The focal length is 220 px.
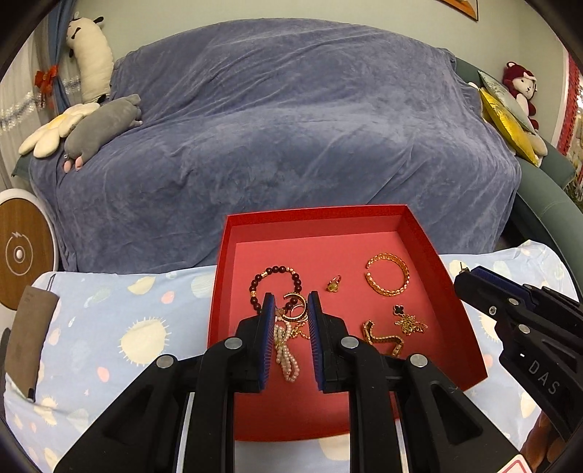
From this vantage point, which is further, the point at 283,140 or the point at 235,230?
the point at 283,140

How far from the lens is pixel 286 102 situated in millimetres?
754

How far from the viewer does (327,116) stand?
0.656m

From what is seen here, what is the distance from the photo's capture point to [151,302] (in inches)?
9.05

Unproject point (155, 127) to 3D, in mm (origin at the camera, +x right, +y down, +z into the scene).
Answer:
(-556, -478, 700)

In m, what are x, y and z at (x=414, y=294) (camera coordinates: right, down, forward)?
(0.145, 0.059, 0.238)

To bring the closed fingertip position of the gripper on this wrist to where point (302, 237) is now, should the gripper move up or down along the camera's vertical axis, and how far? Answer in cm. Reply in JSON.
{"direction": "up", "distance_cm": 4.4}

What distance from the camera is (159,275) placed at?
0.254m

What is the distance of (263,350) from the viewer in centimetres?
7.8

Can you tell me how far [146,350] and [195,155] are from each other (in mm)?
543

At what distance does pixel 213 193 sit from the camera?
619 millimetres

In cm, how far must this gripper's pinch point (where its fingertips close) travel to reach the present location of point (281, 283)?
12.7

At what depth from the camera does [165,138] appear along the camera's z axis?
0.609 meters

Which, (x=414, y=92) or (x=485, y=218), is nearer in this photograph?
(x=485, y=218)

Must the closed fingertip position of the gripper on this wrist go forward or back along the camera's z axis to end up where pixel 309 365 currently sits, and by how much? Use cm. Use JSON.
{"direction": "forward", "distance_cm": 6.2}

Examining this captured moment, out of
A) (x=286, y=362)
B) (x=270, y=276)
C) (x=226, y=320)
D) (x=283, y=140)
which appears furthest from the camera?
(x=283, y=140)

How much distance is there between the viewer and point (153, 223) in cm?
66.0

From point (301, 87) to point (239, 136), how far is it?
1.380ft

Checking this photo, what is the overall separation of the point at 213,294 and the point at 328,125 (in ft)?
1.998

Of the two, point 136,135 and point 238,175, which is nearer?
point 238,175

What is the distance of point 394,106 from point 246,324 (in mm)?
1004

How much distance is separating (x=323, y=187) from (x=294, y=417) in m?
0.571

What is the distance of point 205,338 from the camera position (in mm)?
208

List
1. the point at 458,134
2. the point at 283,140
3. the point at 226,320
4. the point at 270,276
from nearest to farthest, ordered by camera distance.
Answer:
the point at 226,320 → the point at 270,276 → the point at 283,140 → the point at 458,134

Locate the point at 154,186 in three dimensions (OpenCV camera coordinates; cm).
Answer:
(-42.7, -17.9, 58.8)

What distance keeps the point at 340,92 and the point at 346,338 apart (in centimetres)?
97.1

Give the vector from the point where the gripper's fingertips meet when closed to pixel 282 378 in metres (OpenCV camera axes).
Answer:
(-0.009, 0.090, 0.053)
